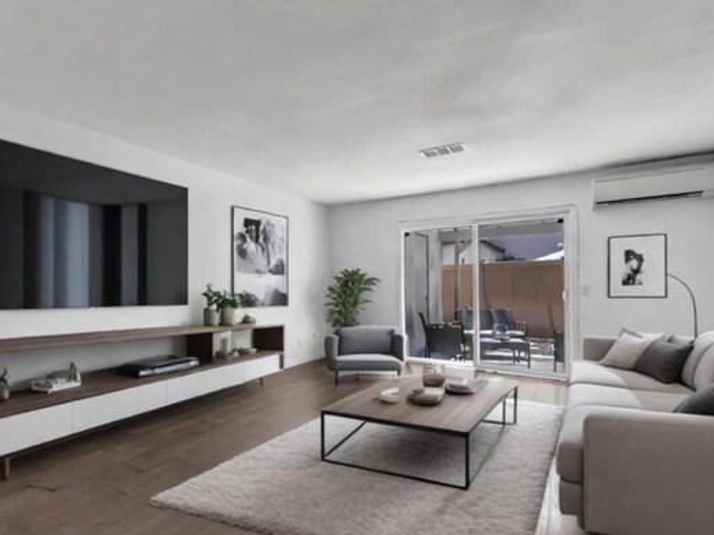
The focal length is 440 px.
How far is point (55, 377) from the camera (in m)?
3.232
